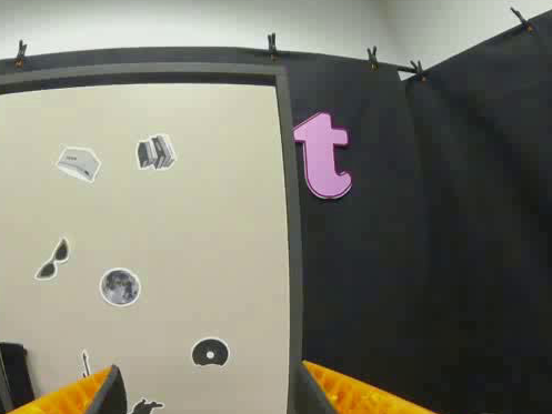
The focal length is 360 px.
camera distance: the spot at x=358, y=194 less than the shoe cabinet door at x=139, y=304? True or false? false
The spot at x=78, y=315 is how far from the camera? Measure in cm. 32.9 centimetres
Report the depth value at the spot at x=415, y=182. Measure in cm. 120.7 centimetres
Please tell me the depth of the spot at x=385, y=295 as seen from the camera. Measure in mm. 1156 millimetres
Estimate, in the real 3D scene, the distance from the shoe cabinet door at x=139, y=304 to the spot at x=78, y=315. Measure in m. 0.070 metres
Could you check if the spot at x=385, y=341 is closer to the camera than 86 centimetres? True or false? false
